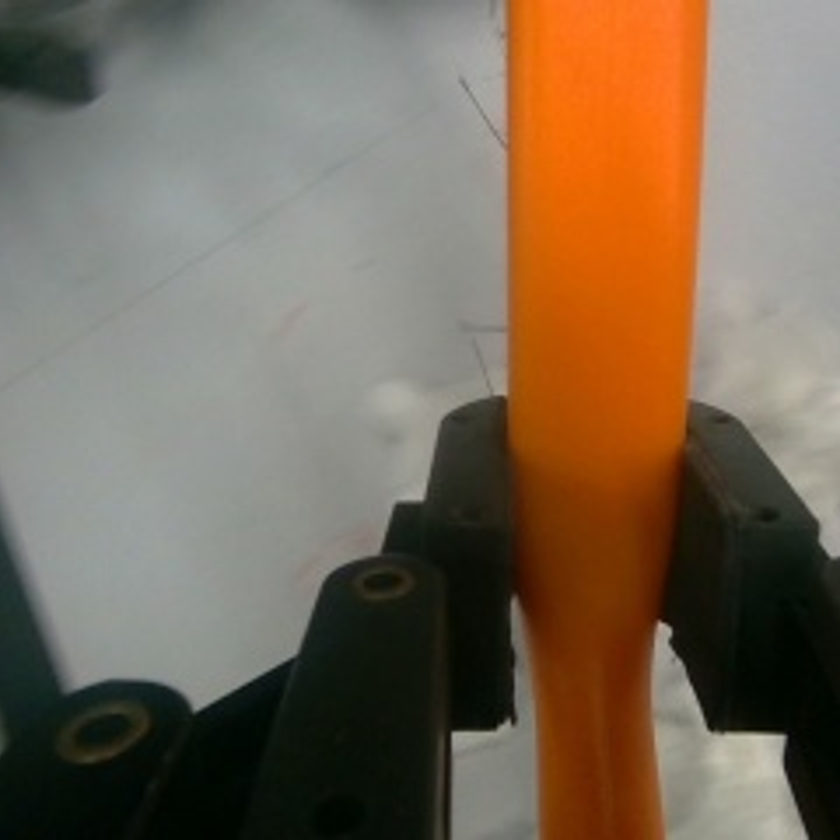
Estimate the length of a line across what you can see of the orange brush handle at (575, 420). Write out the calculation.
Physical span: about 2.0 cm
Opposite edges: (512, 420), (684, 420)
Span in pixels = 684 - 512 = 172 px
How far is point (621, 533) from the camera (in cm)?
9.0
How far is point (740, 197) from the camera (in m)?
0.23
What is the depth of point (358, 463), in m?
0.24
